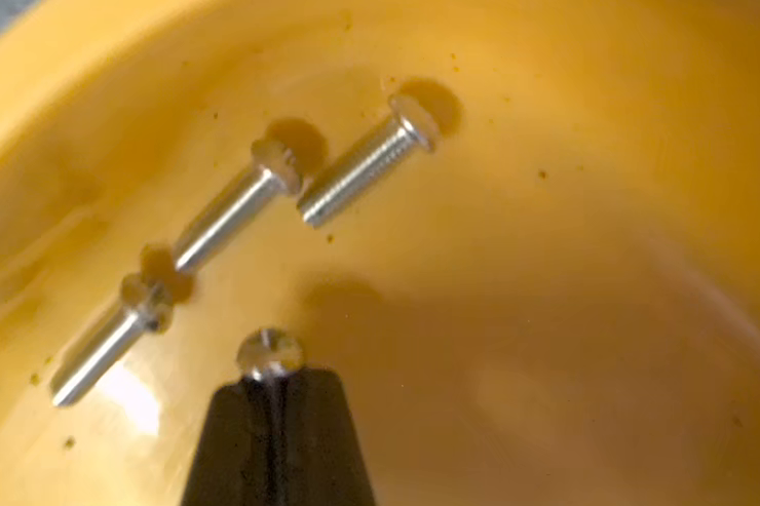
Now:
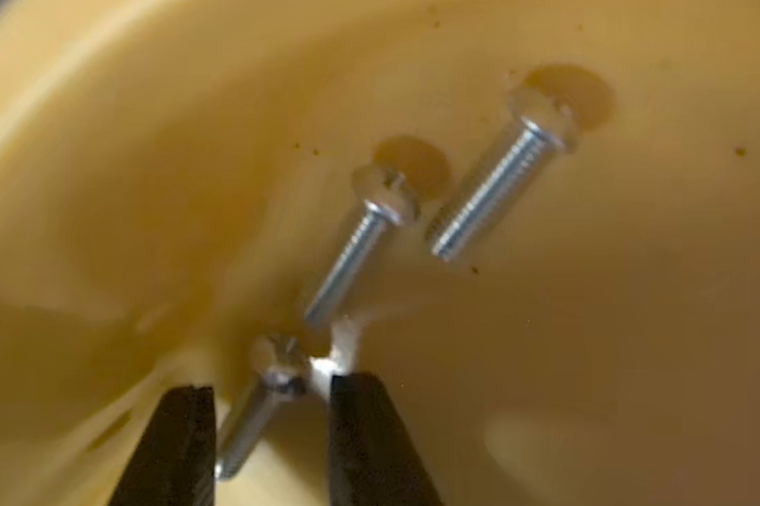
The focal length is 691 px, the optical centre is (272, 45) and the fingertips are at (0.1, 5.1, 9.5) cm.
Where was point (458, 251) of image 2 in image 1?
[322, 221]
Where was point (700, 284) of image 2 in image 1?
[493, 271]
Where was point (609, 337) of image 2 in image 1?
[420, 304]
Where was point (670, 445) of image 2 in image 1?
[446, 392]
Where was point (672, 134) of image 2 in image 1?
[498, 152]
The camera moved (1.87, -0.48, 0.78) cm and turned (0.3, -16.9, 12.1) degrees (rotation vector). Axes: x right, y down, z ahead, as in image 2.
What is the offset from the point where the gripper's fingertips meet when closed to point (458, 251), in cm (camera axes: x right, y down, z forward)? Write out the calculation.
Match in image 1: (322, 221)
Lens distortion: small
Without the rotation = (322, 221) rotated by (-0.3, 16.9, -12.1) degrees = (577, 200)
Disparity in x = 577 - 458 = 119 px
Pixels from centre = 577 - 272 = 305 px
Depth = (focal length * move right - pixels from centre * move ahead) / disparity = (691 * 1.87 - 305 * 0.78) / 119 = (1292.17 - 237.9) / 119 = 1054.27 / 119 = 8.9 cm
Right of the camera = (x - centre x) * depth / focal length = (458 - 272) * 8.9 / 691 = 2.4 cm
Down from the camera = (y - centre y) * depth / focal length = (251 - 45) * 8.9 / 691 = 2.7 cm
Offset = (right, down, depth) - fingertips = (2.4, 2.7, 8.9) - (0.1, 5.1, 9.5) = (2.3, -2.4, -0.6) cm
Would the fingertips close on that exact spot? no
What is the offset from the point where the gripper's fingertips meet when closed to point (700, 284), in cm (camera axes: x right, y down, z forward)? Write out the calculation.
Match in image 1: (493, 271)
Lens distortion: small
Without the rotation = (493, 271) rotated by (-0.3, 16.9, -12.1) degrees = (803, 230)
Disparity in x = 803 - 700 = 103 px
Pixels from centre = 803 - 272 = 531 px
Depth = (focal length * move right - pixels from centre * move ahead) / disparity = (691 * 1.87 - 531 * 0.78) / 103 = (1292.17 - 414.18) / 103 = 877.99 / 103 = 8.5 cm
Right of the camera = (x - centre x) * depth / focal length = (700 - 272) * 8.5 / 691 = 5.3 cm
Down from the camera = (y - centre y) * depth / focal length = (284 - 45) * 8.5 / 691 = 2.9 cm
Offset = (right, down, depth) - fingertips = (5.3, 2.9, 8.5) - (0.1, 5.1, 9.5) = (5.2, -2.2, -1.0) cm
Would the fingertips close on that exact spot? no
